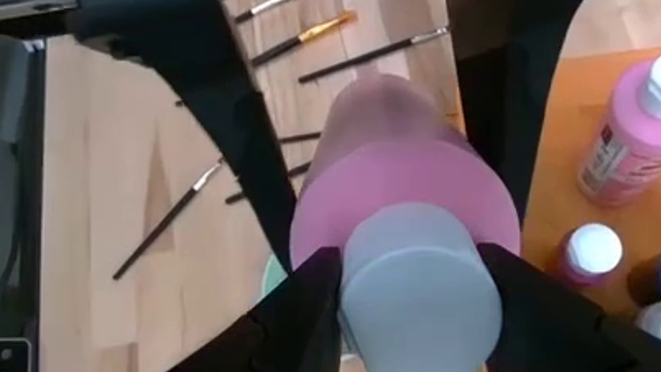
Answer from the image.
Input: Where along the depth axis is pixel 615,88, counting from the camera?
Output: Approximately 26.8 centimeters.
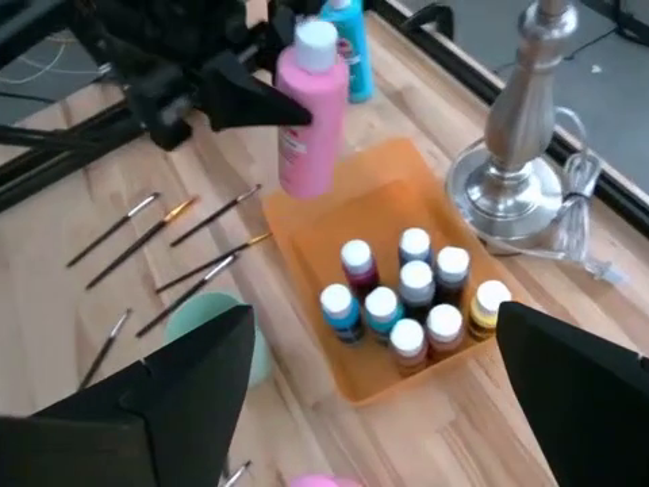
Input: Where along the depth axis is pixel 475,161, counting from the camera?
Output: Approximately 50.4 centimeters.
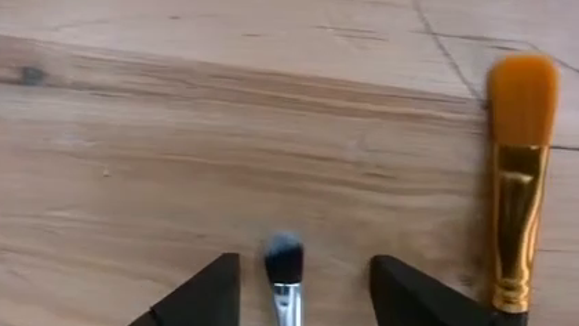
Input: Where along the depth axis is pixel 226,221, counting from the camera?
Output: Approximately 10.5 centimeters.
